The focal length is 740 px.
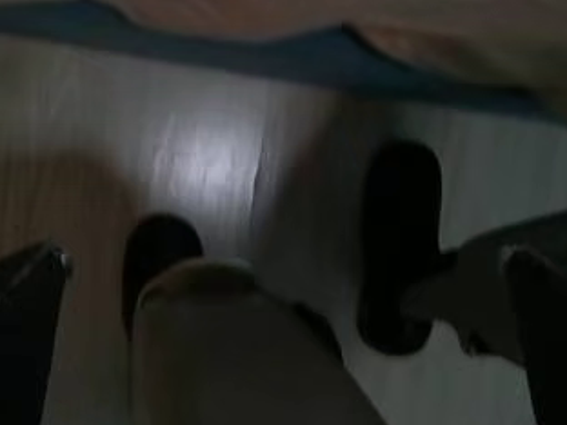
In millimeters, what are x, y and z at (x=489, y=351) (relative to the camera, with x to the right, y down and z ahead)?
(122, 82, 452)

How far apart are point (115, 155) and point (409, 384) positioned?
322 mm

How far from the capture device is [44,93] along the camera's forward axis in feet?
1.871

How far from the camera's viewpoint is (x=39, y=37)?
0.554 meters

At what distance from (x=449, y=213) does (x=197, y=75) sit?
25.1 cm

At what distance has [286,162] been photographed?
621mm

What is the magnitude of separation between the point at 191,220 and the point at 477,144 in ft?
0.847

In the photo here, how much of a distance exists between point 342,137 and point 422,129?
0.237ft

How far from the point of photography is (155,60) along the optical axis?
58.0 centimetres

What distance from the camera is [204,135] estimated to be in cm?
60.4

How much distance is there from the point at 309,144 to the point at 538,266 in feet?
1.715

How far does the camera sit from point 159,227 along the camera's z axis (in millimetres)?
585

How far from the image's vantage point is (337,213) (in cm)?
63.6

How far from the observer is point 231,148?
610 millimetres

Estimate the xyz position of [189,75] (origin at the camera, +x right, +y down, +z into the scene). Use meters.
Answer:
(-0.077, -0.112, 0.599)

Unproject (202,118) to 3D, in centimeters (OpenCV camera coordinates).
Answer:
(-6.7, -7.7, 60.3)

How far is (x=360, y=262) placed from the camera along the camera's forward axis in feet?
2.106

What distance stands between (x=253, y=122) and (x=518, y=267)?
0.510 meters
